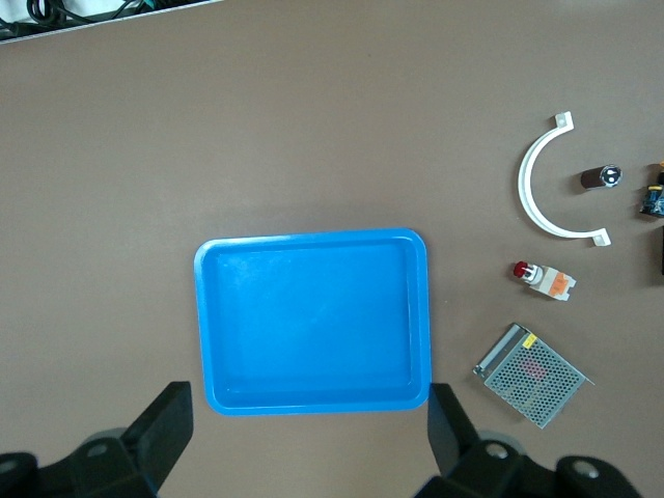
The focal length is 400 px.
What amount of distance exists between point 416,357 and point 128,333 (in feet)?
1.456

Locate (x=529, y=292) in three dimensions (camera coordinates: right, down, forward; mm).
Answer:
(289, 57, 595)

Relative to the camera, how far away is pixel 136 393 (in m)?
0.627

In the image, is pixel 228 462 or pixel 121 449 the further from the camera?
pixel 228 462

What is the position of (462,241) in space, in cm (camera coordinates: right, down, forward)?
(18.7, -1.8, 59.4)

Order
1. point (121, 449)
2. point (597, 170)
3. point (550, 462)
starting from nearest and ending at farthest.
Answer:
point (121, 449), point (597, 170), point (550, 462)

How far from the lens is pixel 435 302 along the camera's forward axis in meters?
0.601

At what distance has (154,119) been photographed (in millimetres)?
599

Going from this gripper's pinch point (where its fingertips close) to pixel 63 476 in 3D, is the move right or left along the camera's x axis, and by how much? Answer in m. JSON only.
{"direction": "left", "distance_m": 0.058}

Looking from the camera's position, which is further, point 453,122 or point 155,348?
point 155,348

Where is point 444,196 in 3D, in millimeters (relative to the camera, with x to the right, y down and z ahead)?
(160, -84, 590)

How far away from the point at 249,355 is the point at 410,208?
329mm

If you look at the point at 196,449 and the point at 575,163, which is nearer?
the point at 575,163

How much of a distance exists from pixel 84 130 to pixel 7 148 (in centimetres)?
12.4

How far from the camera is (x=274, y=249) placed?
23.50 inches

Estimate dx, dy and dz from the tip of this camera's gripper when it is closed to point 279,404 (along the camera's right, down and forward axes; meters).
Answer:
(-0.073, 0.162, 0.433)

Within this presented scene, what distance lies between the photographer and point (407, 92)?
58.3cm

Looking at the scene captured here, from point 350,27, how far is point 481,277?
0.414 metres

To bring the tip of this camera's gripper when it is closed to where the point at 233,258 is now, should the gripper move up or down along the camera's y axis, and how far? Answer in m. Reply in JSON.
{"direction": "up", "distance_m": 0.054}

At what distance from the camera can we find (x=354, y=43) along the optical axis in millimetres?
581

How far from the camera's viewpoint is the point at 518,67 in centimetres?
57.4

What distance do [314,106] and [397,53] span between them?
0.142 meters

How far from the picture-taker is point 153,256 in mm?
613

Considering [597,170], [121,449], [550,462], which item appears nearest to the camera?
[121,449]

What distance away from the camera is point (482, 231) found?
0.592m

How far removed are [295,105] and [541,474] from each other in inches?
22.47

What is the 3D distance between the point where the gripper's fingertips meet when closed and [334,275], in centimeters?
43.8
